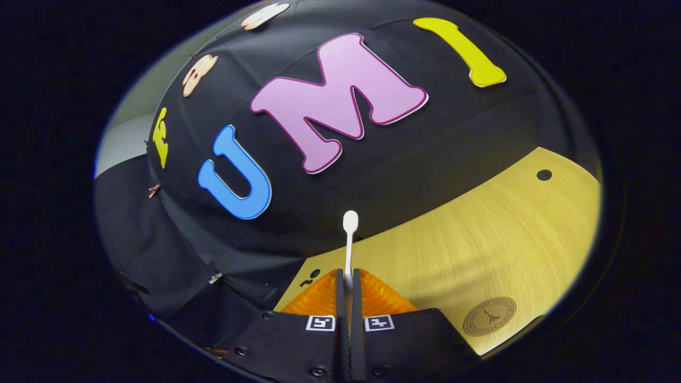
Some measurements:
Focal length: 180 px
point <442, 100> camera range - 293 mm.
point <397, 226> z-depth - 546 mm.
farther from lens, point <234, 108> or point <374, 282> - Point <234, 108>.
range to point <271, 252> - 694 mm.
